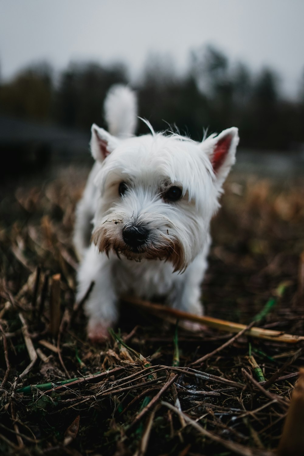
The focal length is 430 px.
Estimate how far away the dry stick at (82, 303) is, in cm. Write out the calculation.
Endpoints: (93, 281), (70, 323)
Real size ≈ 5.1 cm
Size in pixels = √((93 - 70)² + (323 - 281)²) = 48 px
Distance from the camera = focal length · real size / size in pixels = 430 · 5.1 / 48 = 45.7 cm
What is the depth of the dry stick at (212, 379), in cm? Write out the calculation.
Endpoints: (180, 369), (245, 386)
Real size ≈ 5.7 cm
Size in pixels = √((245 - 180)² + (386 - 369)²) = 67 px
Distance from the camera = focal length · real size / size in pixels = 430 · 5.7 / 67 = 36.6 cm
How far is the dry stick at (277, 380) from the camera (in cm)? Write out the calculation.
Endpoints: (261, 385), (299, 374)
Real size ≈ 3.4 cm
Size in pixels = √((299 - 261)² + (385 - 374)²) = 40 px
Distance from the camera = focal length · real size / size in pixels = 430 · 3.4 / 40 = 36.5 cm
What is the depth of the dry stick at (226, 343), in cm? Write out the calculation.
Endpoints: (192, 365), (254, 323)
Real size ≈ 7.2 cm
Size in pixels = √((254 - 192)² + (365 - 323)²) = 75 px
Distance from the camera = focal length · real size / size in pixels = 430 · 7.2 / 75 = 41.3 cm
